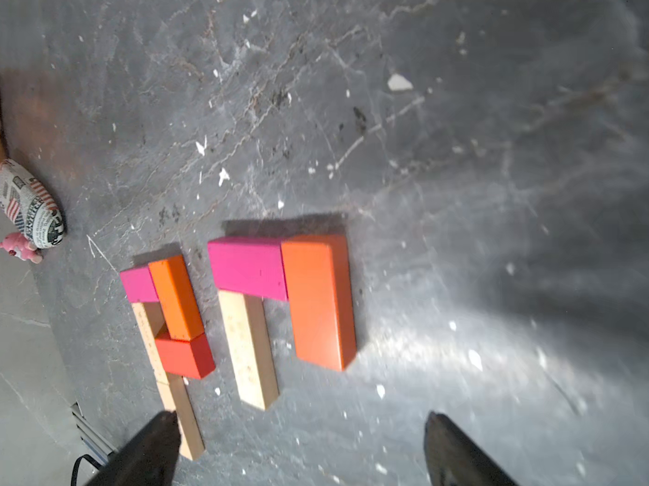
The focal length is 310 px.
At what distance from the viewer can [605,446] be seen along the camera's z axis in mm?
115

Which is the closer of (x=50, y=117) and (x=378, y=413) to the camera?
(x=378, y=413)

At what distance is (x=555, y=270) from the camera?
0.111m

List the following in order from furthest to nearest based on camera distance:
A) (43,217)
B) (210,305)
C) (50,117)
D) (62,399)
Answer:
(62,399)
(43,217)
(50,117)
(210,305)

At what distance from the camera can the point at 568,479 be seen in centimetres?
12.4

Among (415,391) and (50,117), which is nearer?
(415,391)

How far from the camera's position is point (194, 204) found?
21.1 cm

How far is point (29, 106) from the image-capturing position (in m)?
0.345

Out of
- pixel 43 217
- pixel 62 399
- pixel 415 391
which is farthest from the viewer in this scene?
pixel 62 399

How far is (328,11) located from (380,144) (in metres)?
0.055

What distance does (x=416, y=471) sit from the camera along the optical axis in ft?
0.527

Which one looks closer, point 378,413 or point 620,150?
point 620,150

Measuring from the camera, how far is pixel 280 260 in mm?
157

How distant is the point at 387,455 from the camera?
169mm

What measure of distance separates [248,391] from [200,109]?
0.170m

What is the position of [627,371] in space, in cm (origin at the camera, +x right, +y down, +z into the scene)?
(9.9, 4.0, 10.7)

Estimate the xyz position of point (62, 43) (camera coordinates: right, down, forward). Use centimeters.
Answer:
(-23.1, -16.4, 26.2)

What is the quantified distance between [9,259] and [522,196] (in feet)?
2.689

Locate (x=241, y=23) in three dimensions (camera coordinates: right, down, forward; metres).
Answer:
(-0.042, -0.102, 0.155)

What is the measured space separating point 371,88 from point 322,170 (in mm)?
39

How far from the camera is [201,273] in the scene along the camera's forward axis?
8.86 inches

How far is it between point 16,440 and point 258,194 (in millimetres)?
798

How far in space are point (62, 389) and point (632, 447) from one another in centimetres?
87.7
